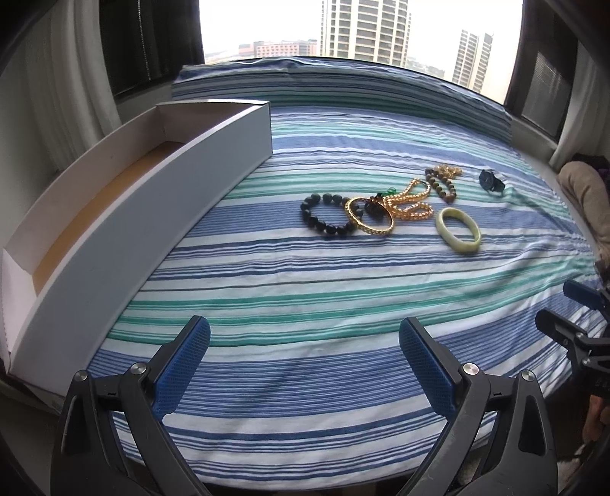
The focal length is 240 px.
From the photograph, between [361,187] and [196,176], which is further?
[361,187]

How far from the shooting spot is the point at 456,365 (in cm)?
6.7

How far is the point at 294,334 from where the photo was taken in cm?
20.6

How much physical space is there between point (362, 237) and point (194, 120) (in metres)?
0.389

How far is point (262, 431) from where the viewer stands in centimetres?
15.1

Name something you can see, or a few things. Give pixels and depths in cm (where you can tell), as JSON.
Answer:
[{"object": "black bead bracelet", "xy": [326, 216]}, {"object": "striped sheet", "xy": [305, 290], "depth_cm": 23.4}, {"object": "beige cushion", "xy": [587, 191]}, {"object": "amber bead necklace", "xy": [414, 198]}, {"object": "gold bangle", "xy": [369, 221]}, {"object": "brown bead bracelet", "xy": [440, 181]}]

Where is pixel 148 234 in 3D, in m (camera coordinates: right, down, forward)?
(-0.169, -0.021, 0.216)

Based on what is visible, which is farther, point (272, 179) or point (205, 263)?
point (272, 179)

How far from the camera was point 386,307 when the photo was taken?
0.223m

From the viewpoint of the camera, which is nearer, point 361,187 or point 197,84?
point 361,187

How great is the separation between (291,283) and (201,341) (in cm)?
14.3

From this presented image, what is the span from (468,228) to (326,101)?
20.22 inches

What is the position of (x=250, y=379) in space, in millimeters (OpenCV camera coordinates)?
(-45, 109, 178)

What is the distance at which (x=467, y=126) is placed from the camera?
1.919 feet

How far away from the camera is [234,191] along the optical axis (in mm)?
328

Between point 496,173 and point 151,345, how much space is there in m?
0.724

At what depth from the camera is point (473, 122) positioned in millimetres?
569

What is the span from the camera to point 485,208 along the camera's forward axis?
32.7cm
